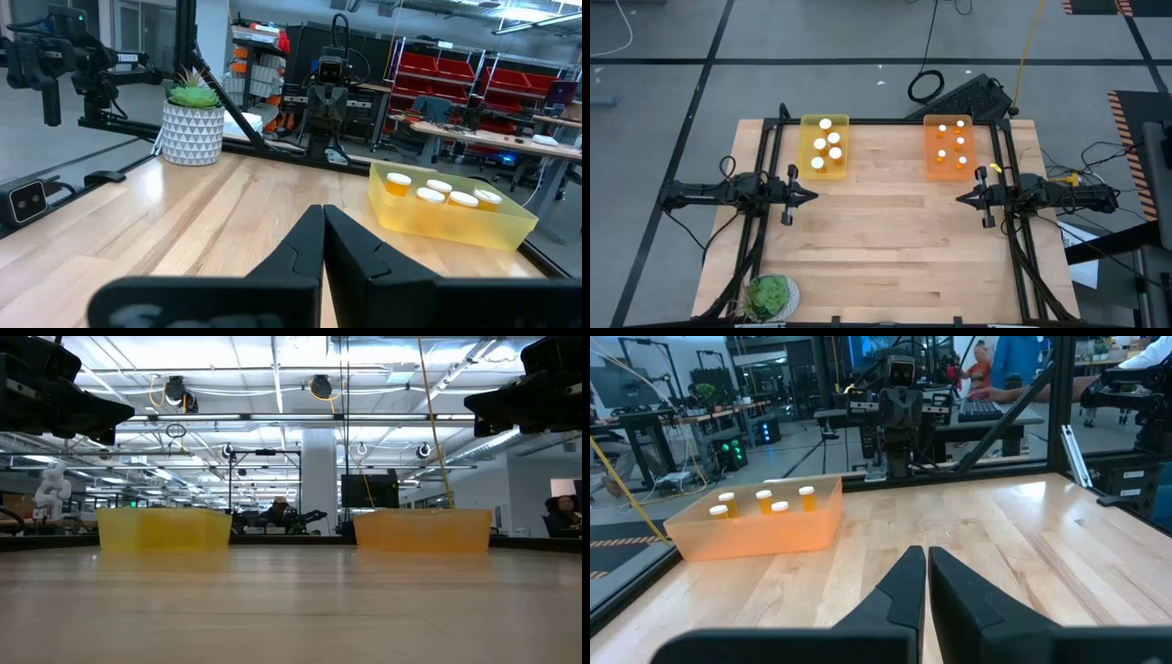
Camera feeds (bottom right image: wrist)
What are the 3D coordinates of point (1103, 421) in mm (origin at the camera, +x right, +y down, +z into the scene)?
(2959, -1037, 4224)

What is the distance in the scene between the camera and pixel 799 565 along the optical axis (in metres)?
0.477

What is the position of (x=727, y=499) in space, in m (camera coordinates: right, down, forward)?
(-0.284, -0.001, 0.621)

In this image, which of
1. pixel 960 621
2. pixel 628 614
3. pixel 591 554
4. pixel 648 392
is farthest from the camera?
pixel 648 392

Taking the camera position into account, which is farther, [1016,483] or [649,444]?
[649,444]

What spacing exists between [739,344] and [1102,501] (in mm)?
4882

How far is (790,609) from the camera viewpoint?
0.383 metres

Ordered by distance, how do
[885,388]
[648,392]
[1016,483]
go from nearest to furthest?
[885,388] → [1016,483] → [648,392]

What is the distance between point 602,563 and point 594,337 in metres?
2.556

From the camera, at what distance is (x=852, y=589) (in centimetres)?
40.7

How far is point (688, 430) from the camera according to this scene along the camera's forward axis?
12.843ft

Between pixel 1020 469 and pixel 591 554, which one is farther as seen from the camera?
pixel 591 554

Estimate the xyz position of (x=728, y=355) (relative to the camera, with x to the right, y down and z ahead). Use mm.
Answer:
(-1988, -1885, 4414)

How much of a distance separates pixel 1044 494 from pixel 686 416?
400.9 centimetres

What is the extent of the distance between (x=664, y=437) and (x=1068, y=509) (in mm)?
4289

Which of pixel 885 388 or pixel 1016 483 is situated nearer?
pixel 885 388

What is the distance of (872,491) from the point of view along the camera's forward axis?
0.747m

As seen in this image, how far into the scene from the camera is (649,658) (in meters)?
0.336

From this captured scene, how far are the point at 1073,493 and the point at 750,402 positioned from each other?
4.627 meters

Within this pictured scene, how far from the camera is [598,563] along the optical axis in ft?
8.113

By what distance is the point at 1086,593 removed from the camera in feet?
1.126

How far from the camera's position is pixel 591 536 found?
2.963m

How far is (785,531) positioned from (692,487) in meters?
3.828
